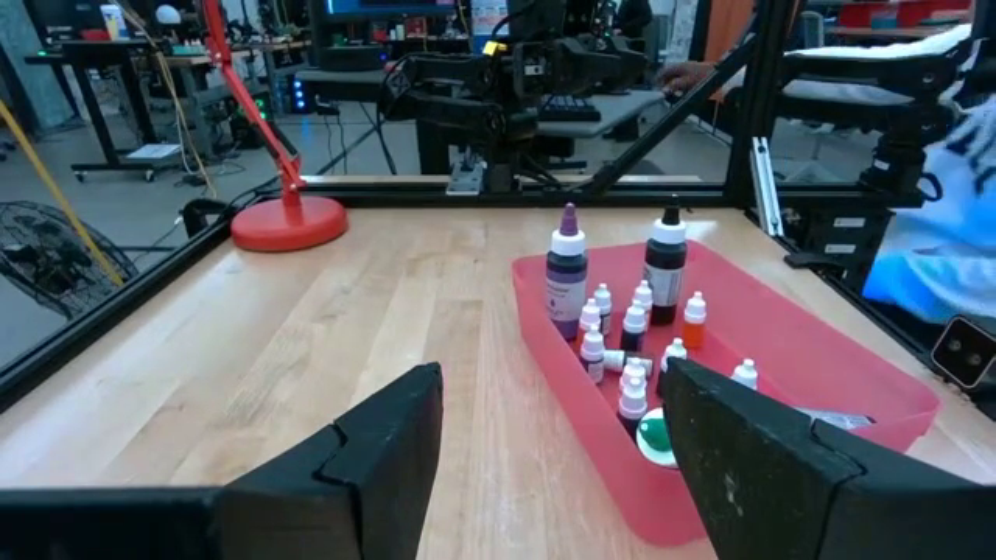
### The taller purple-tipped bottle located at [565, 257], relative to the gripper: left side or right side?
Right

### sideways move needed to align with the black bottle located at [665, 257]?
13.2 cm to the right

### Does the whitish bottle cap located at [696, 302] lie on the left-hand or right-hand side of the gripper?
Right

